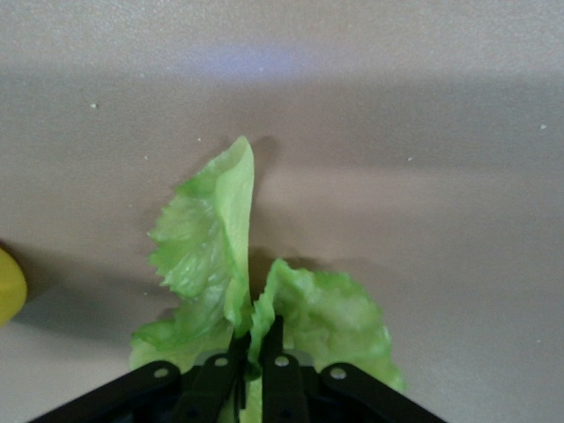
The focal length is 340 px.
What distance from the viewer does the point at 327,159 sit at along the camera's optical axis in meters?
0.13

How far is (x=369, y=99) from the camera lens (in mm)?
121

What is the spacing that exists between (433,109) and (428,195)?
0.108 feet

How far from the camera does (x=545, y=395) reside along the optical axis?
0.583ft

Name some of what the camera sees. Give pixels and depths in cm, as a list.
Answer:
- yellow squeeze bottle [10, 285]: 14.5 cm
- crinkled green lettuce leaf [212, 237]: 13.9 cm

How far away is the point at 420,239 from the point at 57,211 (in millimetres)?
154

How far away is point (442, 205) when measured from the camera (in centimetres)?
13.6

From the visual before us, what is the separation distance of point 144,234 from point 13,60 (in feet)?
0.25

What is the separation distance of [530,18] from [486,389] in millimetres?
172

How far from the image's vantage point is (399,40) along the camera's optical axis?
113mm

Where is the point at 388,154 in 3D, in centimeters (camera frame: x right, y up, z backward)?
(3.9, 2.2, -12.9)

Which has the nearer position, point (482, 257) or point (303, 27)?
point (303, 27)

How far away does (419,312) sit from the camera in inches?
6.24

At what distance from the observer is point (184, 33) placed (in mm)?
114

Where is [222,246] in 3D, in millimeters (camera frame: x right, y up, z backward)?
(-25, -13, -138)

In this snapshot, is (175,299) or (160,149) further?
(175,299)

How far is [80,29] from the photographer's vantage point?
11.5 cm

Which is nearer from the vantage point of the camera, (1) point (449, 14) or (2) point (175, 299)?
(1) point (449, 14)
